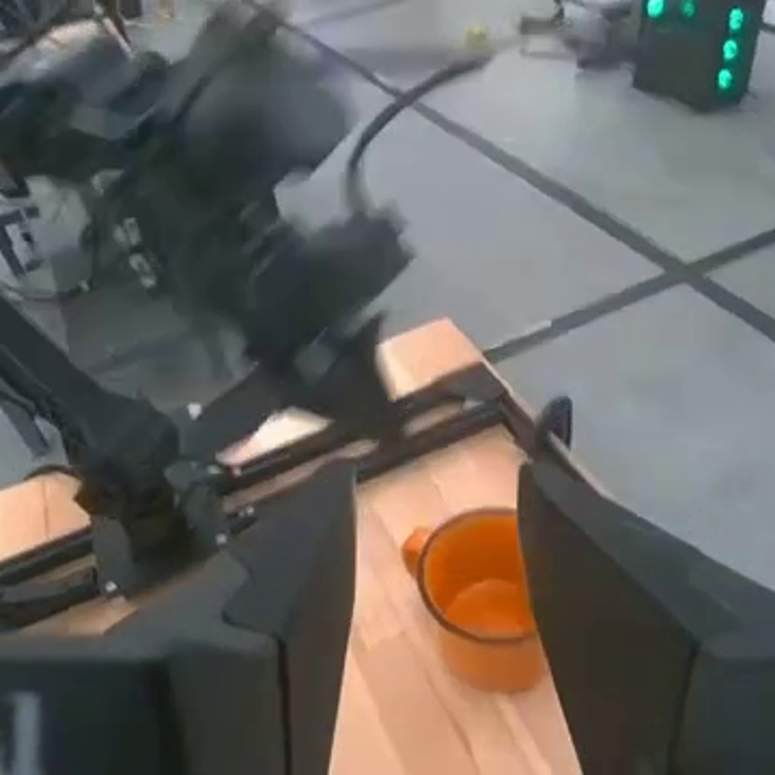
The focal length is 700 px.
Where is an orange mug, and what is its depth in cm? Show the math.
Pixel: (461, 558)
Endpoints: (455, 516), (489, 689)
Span in pixels = √((489 - 455)² + (689 - 516)²) = 176 px
Real span ≈ 13.2 cm
Depth = focal length × real span / span in pixels = 700 × 13.2 / 176 = 52.5 cm
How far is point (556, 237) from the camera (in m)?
2.704
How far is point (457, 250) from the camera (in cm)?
272.9
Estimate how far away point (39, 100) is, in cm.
35.1
